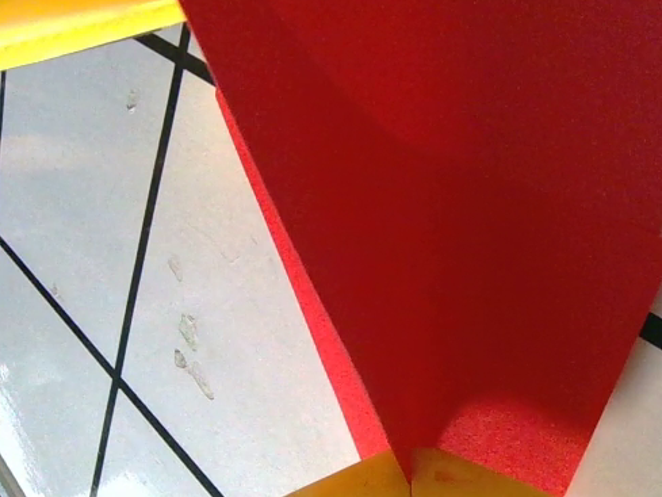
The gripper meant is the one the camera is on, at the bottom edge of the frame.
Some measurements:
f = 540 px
<question>What's the distance to the creased red paper at (505, 180) from the camera position?</question>
<answer>About 85 mm.</answer>
<question>For this frame, decide whether the end effector is aligned with the creased red paper at (505, 180) to within 24 mm. Answer yes or no.</question>
<answer>no</answer>
